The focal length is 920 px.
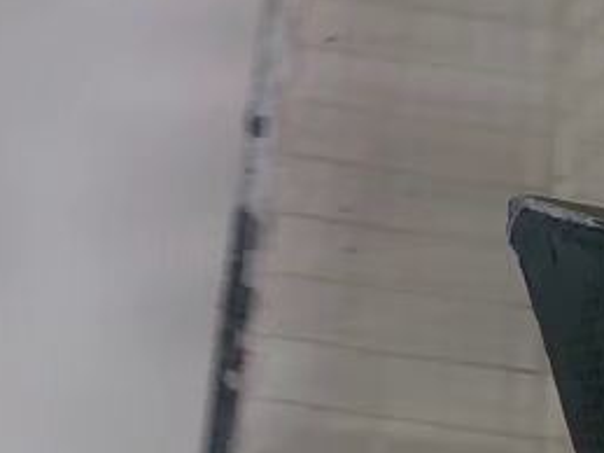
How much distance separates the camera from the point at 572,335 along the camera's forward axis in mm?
97

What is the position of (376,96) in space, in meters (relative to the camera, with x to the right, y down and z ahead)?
(0.017, -0.031, 0.222)

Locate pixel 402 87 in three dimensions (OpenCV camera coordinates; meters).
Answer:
(0.023, -0.033, 0.224)

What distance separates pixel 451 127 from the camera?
223 mm

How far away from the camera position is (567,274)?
0.098 m

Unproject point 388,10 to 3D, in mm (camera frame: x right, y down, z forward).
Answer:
(20, -53, 228)

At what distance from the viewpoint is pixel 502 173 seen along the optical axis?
0.222 m

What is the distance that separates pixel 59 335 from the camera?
198mm

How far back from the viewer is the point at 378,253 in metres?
0.214

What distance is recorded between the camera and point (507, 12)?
231 millimetres

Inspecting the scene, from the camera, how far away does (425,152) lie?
221 mm

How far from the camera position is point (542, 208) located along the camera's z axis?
104 millimetres
